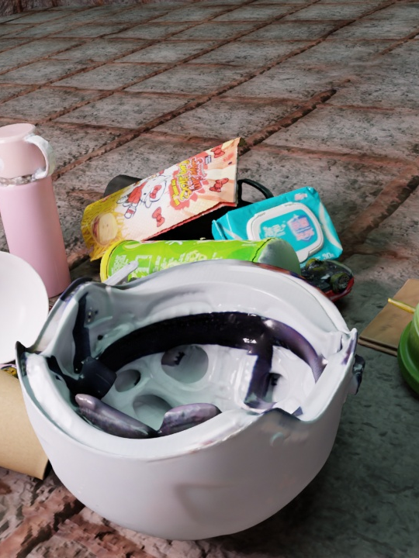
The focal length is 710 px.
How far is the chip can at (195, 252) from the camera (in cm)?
71.9
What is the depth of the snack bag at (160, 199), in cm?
84.4
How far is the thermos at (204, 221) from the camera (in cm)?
90.8
